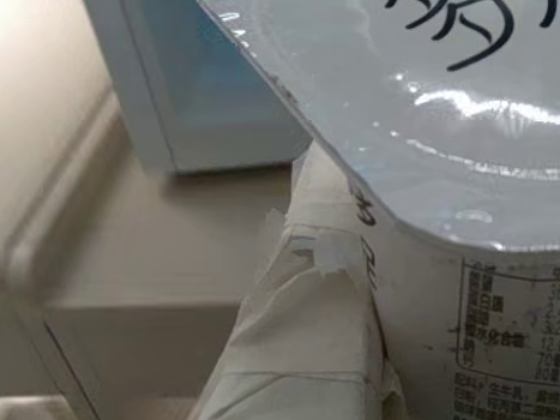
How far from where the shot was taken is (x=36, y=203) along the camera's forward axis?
0.534 metres

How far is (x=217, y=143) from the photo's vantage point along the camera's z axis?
1.770 ft

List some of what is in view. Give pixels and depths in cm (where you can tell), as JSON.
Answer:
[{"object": "cup", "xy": [547, 51]}, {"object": "open mini fridge", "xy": [139, 16], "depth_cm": 48.8}]

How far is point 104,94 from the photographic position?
63.2cm

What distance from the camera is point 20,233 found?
1.686ft

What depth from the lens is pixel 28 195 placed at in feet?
1.769

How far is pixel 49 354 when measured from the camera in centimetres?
54.3

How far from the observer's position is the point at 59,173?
1.830ft

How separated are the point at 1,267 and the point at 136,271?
7.5 cm

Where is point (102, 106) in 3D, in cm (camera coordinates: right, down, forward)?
(-12.9, -7.8, 61.7)

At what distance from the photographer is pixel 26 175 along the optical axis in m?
0.607

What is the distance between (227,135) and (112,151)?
10.3cm

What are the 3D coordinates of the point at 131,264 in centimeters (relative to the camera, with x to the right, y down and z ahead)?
(-9.0, 3.4, 51.3)
